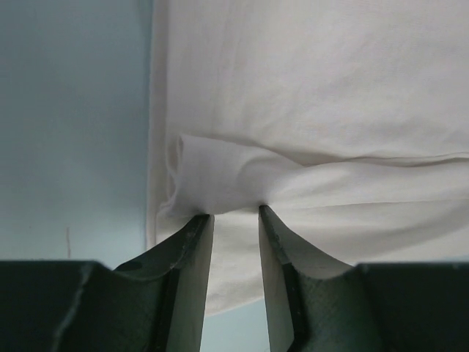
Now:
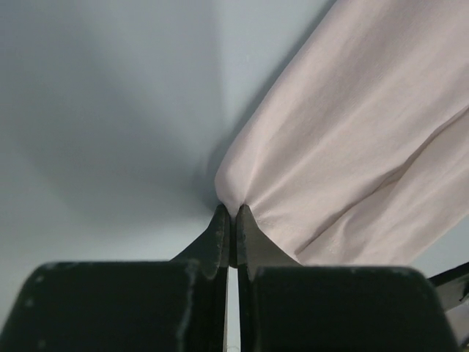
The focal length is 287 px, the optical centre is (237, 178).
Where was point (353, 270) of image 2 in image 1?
on the gripper
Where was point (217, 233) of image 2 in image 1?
on the gripper
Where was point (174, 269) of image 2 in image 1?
on the gripper
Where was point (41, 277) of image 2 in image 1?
on the gripper
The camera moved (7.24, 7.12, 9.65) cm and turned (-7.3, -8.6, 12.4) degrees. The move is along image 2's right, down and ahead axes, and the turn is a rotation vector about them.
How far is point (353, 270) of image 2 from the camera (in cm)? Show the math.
In image 1: it moves with the camera, so can't triangulate
Depth ≈ 3.4 cm
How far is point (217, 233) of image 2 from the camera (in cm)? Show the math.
In image 1: it moves with the camera, so can't triangulate
Depth ≈ 10.3 cm
